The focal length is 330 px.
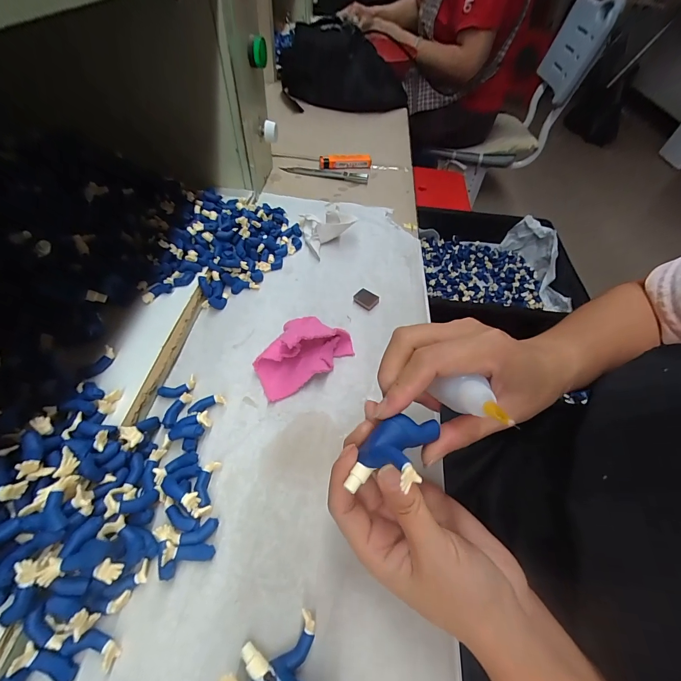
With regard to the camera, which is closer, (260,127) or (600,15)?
(260,127)

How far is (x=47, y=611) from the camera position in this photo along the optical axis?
0.575 ft

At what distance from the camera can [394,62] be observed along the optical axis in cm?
71.5

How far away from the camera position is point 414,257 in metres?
0.389

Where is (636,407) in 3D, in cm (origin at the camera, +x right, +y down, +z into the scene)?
(17.9, 4.0, 20.0)

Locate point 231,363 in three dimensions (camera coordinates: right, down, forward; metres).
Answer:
(-0.097, 0.021, 0.294)

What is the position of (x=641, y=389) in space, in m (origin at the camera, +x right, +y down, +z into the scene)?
(0.186, 0.030, 0.205)

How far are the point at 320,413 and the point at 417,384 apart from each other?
0.389ft

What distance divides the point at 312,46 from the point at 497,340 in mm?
756

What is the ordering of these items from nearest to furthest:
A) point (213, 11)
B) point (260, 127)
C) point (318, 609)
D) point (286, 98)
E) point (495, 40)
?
1. point (318, 609)
2. point (213, 11)
3. point (260, 127)
4. point (286, 98)
5. point (495, 40)

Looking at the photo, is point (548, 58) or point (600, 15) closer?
point (600, 15)

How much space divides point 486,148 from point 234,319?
1.137 metres

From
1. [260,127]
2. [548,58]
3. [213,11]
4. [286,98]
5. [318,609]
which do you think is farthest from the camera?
[548,58]

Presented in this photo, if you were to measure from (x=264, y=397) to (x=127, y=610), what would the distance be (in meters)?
0.148

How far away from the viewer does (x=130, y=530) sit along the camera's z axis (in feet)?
0.658

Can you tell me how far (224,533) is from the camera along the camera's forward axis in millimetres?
213

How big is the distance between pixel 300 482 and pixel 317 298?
18.4cm

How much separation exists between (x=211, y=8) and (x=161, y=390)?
0.340 m

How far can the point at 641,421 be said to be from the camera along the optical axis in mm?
194

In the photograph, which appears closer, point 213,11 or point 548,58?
point 213,11

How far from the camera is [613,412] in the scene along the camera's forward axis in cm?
20.7

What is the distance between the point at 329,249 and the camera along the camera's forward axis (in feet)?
1.306

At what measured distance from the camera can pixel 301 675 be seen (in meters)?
0.174
